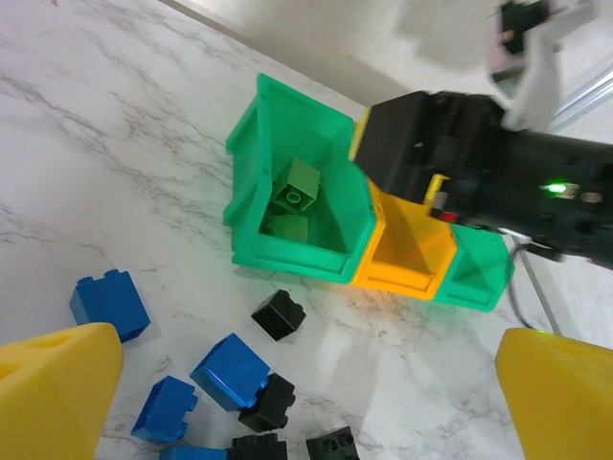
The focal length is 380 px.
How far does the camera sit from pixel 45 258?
248mm

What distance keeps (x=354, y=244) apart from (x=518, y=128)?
0.180 metres

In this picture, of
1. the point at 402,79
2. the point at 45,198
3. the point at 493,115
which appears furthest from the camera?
the point at 402,79

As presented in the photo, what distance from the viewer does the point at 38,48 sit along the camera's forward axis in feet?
1.064

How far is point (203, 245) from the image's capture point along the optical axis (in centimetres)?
32.3

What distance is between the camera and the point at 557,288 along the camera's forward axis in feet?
2.235

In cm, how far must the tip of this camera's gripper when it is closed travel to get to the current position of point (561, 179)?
14.9

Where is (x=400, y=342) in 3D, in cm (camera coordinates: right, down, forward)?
(10.3, 12.3, 40.3)

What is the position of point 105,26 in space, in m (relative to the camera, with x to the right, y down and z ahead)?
(-0.206, -0.208, 0.382)

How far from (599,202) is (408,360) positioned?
28.0 cm

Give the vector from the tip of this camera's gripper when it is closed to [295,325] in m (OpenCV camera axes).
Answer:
(-0.009, 0.047, 0.203)

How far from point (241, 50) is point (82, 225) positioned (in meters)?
0.341

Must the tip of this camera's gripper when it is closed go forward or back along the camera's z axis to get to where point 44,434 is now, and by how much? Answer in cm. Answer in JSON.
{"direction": "back", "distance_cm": 2.8}

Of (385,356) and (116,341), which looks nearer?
(116,341)

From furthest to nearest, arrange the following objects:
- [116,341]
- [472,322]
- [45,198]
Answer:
1. [472,322]
2. [45,198]
3. [116,341]

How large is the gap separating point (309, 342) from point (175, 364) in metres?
0.121

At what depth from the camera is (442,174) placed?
19.5cm

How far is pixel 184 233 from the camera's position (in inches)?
12.53

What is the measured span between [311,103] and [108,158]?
19.9 cm

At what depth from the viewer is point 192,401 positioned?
0.761 feet

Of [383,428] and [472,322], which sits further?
[472,322]

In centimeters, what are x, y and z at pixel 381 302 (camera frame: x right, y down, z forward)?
(8.5, 8.2, 41.7)

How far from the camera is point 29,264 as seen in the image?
241mm

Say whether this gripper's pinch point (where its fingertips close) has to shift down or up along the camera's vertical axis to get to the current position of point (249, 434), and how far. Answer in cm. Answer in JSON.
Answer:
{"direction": "down", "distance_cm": 11.8}

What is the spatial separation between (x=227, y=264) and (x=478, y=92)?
1.920 ft

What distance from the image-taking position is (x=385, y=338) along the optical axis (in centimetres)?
39.3
